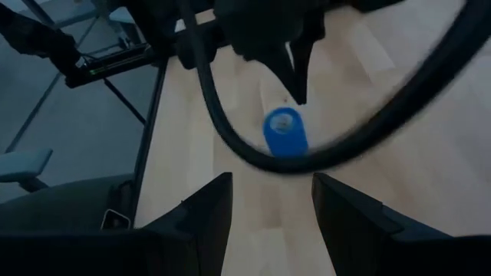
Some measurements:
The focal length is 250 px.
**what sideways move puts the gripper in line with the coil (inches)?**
1.3 in to the right

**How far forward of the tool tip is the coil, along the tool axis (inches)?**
Roughly 7.3 in

